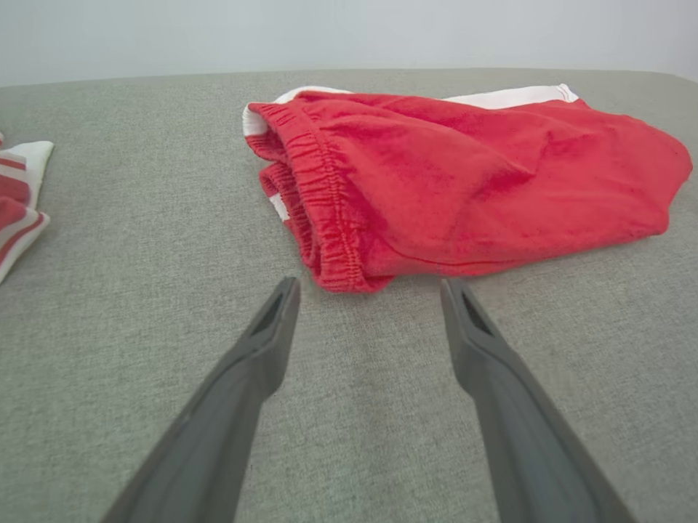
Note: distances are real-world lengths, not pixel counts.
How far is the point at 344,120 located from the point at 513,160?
0.405 feet

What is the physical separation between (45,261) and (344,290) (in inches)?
5.84

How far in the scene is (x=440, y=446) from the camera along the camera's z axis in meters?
0.146

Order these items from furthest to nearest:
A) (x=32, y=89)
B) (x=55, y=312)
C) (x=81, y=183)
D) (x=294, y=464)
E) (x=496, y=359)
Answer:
(x=32, y=89) → (x=81, y=183) → (x=55, y=312) → (x=294, y=464) → (x=496, y=359)

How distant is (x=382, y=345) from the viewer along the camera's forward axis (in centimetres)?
16.4

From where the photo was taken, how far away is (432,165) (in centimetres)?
16.1

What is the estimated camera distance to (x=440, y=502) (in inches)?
5.40

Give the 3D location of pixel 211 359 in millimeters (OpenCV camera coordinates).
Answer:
(-58, 42, 155)

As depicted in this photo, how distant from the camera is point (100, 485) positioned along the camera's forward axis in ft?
0.424

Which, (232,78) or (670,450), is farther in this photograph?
(232,78)

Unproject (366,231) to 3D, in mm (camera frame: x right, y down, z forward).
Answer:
(7, -13, 154)

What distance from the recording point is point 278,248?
188mm

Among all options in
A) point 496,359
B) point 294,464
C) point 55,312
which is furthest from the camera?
point 55,312

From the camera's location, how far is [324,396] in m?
0.151

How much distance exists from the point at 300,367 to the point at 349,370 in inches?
0.83

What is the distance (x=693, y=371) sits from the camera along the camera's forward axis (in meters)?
0.176

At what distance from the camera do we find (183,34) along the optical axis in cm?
43.1

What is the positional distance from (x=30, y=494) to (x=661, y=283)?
12.54 inches

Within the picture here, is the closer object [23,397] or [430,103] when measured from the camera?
[23,397]

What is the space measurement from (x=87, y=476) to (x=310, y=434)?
0.081 metres

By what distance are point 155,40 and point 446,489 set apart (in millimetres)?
537

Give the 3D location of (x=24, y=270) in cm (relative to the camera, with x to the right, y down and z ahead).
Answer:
(-15.5, 0.4, 17.2)

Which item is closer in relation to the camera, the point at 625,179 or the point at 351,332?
the point at 351,332
